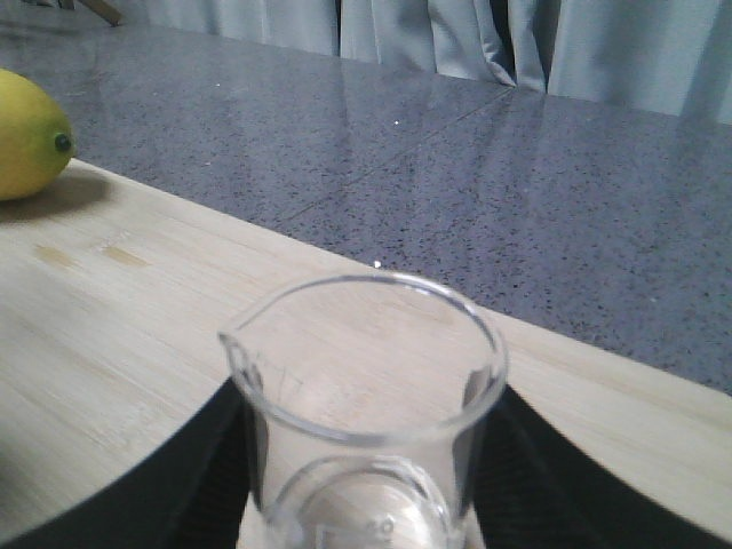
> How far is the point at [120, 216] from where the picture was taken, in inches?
10.5 inches
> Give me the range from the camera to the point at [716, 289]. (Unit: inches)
9.6 inches
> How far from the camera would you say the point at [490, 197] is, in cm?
32.1 centimeters
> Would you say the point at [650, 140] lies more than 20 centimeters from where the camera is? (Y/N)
Y
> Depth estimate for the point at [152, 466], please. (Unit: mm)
79 millimeters
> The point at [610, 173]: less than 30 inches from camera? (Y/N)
Y
